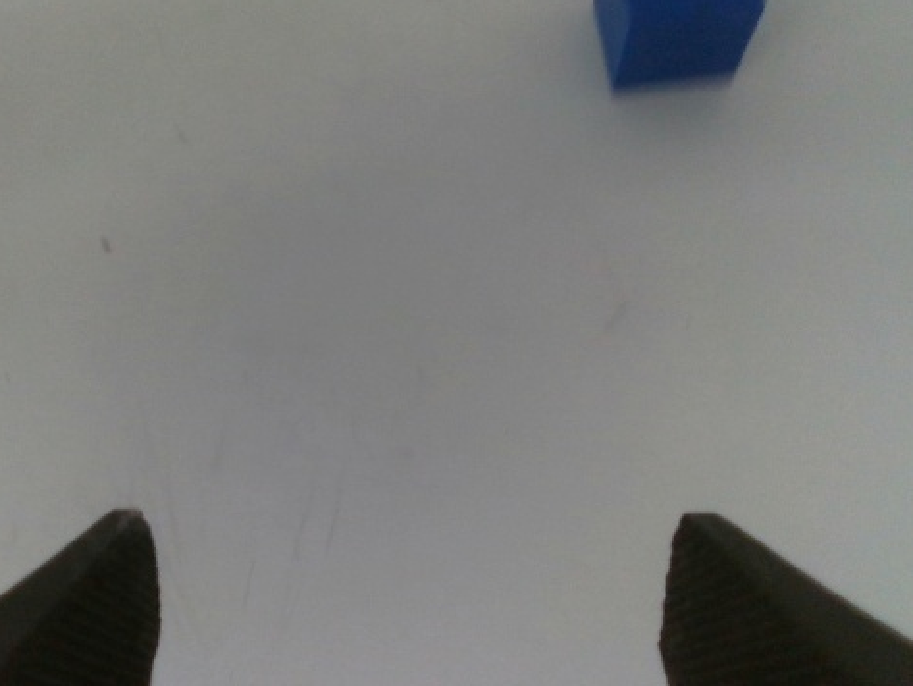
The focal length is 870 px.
sideways move needed to align with the blue cube? In cm, please. Answer in JSON. Positive means right.
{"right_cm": 11.4}
how far ahead of the gripper tips is the blue cube along its axis
In cm, please. Answer in JSON.
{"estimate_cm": 26.0}
In the gripper's own coordinates, how far up or down is the blue cube from its approach axis? In cm, please. Answer in JSON. Count up as positive.
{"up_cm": 6.2}
